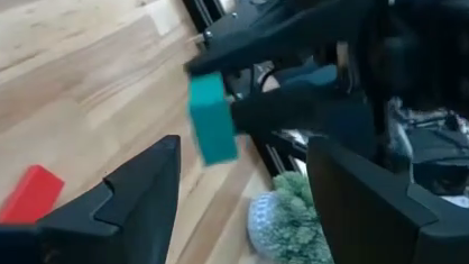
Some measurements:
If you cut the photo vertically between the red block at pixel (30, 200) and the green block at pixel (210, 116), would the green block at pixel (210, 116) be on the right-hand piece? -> Yes.
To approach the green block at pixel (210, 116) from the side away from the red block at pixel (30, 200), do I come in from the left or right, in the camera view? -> Right.
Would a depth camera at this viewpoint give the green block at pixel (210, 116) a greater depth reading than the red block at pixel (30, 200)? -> No.
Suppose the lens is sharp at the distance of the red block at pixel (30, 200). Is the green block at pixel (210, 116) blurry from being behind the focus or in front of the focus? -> In front of the focus.
